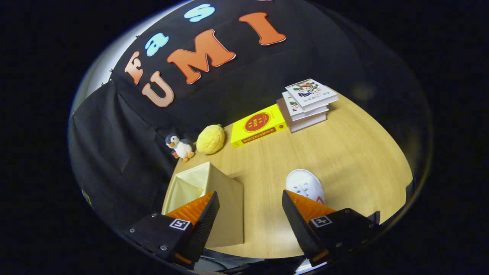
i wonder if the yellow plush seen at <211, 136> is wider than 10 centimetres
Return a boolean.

True

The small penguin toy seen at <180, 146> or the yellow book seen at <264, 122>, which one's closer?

The yellow book.

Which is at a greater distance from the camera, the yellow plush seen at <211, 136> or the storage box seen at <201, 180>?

The yellow plush.

